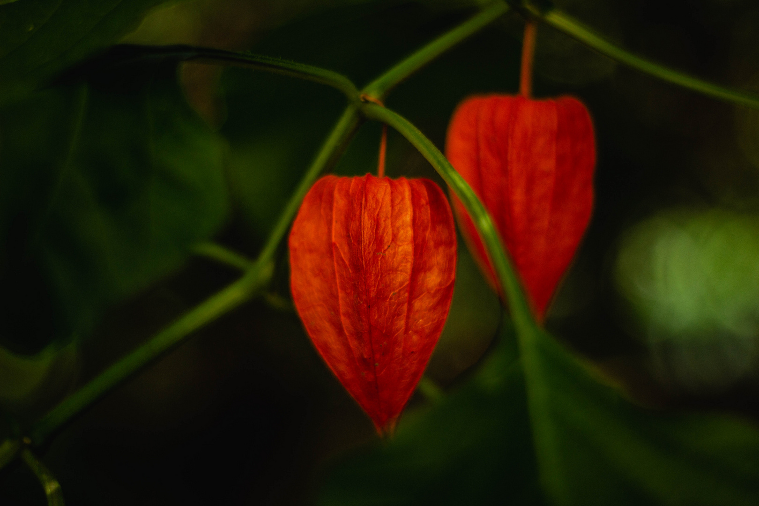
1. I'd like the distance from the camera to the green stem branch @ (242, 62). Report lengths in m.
roughly 0.151 m
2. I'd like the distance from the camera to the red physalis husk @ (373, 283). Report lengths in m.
roughly 0.138 m
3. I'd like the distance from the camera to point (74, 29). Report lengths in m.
roughly 0.143 m
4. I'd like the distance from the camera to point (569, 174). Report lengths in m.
roughly 0.169 m
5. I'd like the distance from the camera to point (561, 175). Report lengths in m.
roughly 0.168 m
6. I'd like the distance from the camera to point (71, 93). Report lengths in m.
roughly 0.167 m
